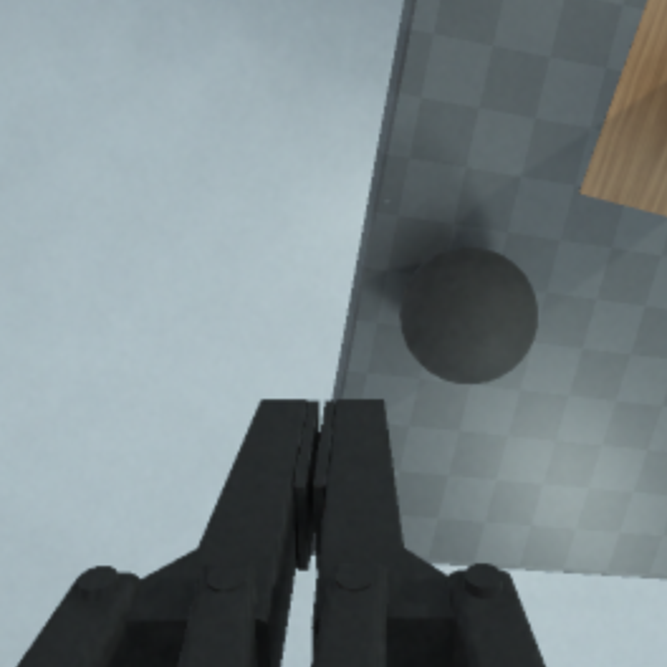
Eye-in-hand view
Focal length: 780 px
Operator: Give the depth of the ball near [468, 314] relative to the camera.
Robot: 38.2 cm.
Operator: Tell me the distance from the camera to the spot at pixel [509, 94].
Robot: 41.2 cm.
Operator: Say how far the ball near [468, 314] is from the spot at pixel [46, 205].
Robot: 96.1 cm.
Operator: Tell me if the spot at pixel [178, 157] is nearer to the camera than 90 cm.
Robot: No.
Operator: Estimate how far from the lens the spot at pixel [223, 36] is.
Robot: 111.4 cm.
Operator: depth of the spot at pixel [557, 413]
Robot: 49.0 cm.
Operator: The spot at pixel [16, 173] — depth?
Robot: 116.4 cm.
